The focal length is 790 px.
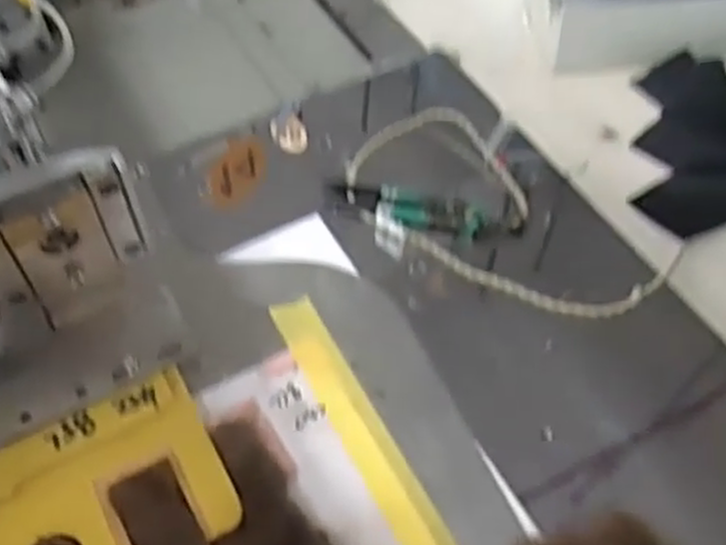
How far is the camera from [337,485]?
0.404 metres

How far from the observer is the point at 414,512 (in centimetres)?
39.4

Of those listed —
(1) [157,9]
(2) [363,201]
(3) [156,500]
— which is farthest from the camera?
(1) [157,9]

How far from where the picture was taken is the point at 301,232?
19.30 inches

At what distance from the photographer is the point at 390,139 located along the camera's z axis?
0.533 metres

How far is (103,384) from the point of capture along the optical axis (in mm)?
410

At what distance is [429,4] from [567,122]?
159 millimetres

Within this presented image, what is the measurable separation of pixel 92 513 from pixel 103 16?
370mm

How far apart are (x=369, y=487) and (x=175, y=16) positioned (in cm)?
39.0

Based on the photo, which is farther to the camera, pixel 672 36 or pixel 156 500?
pixel 672 36

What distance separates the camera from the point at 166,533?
1.242 ft

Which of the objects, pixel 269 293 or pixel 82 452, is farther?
pixel 269 293

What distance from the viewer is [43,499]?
15.09 inches

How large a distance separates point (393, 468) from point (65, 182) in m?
0.217

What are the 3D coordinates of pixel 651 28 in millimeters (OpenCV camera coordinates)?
(209, -177, 591)

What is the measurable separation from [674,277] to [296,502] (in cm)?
26.4

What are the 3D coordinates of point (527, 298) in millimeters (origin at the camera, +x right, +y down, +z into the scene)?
(95, 15, 470)

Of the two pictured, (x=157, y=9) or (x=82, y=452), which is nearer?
(x=82, y=452)

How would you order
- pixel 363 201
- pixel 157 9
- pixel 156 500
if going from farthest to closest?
pixel 157 9
pixel 363 201
pixel 156 500

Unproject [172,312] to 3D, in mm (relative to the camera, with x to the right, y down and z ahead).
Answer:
(-109, 23, 445)

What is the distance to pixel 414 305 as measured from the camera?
465 mm

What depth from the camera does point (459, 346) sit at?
45.3cm

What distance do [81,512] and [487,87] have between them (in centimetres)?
41.0
